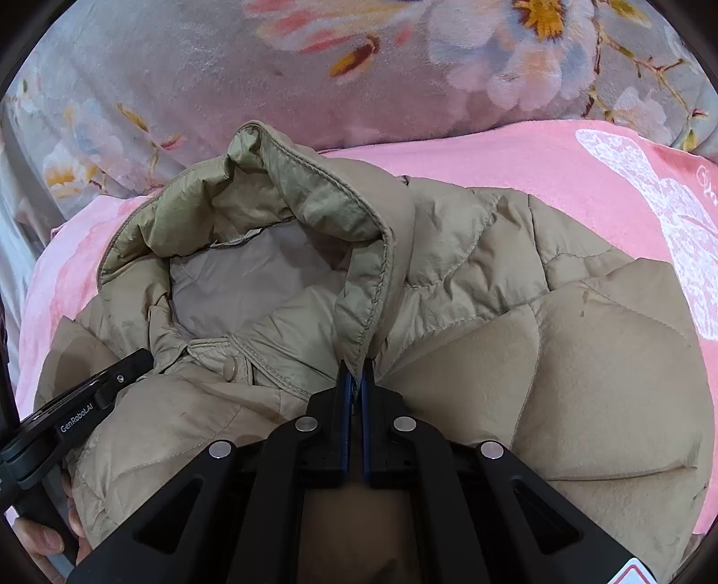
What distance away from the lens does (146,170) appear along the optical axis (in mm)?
302

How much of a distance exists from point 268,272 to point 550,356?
0.15 meters

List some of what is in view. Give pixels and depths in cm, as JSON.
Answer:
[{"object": "collar", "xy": [325, 191], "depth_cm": 9.9}, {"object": "jacket", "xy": [576, 240], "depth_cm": 9.4}]

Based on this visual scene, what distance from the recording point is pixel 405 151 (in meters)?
0.24

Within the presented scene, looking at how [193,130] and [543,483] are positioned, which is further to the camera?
[193,130]

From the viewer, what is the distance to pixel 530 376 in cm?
7.7

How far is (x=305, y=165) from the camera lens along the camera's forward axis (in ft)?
0.32

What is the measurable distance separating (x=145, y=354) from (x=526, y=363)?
0.21 metres

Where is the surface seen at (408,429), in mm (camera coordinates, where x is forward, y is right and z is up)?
(69, 13, -35)

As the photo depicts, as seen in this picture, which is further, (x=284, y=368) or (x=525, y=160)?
(x=525, y=160)

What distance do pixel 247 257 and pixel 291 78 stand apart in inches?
7.25

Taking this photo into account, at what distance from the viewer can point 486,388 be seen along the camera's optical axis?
3.13 inches

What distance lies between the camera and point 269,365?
125 mm

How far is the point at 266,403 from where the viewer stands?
0.372 ft

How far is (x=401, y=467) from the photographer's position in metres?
0.06

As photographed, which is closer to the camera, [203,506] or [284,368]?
[203,506]

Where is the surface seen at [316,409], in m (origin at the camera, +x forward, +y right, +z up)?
(0.083, -0.014, -0.035)

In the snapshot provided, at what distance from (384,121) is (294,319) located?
23.9cm
